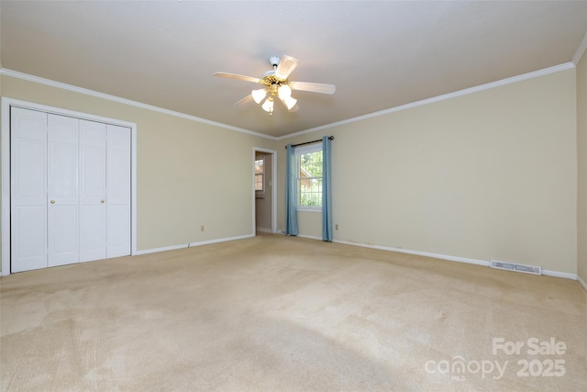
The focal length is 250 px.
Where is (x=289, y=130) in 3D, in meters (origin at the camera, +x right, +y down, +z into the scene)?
(-0.10, -1.50, 5.76)

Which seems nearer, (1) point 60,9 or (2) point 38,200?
(1) point 60,9

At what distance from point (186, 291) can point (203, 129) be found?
3.40 metres

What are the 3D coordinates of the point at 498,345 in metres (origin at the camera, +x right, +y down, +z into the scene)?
(1.36, 0.99, 1.65)

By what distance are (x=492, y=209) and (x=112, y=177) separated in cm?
561

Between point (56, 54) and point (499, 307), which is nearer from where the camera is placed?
point (499, 307)

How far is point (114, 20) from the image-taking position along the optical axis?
217 centimetres

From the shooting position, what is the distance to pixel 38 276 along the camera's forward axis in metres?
3.03

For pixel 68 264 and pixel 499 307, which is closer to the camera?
pixel 499 307

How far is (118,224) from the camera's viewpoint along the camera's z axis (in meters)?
3.99

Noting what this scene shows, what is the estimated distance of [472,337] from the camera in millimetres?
1752

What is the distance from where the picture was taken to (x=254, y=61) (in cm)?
279

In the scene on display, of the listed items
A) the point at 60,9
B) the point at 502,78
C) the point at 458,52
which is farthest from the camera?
the point at 502,78

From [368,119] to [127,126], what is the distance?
164 inches

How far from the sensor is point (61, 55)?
271 cm

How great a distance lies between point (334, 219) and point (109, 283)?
12.6 feet

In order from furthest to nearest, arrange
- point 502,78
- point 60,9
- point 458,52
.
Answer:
point 502,78, point 458,52, point 60,9

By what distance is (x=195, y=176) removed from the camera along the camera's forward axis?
4922 millimetres

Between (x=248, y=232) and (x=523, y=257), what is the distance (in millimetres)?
4801

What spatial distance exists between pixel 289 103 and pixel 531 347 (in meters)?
2.84

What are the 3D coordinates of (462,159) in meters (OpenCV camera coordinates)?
(2.50, -0.54, 3.69)

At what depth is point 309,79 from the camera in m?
3.22

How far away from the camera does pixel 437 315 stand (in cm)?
207
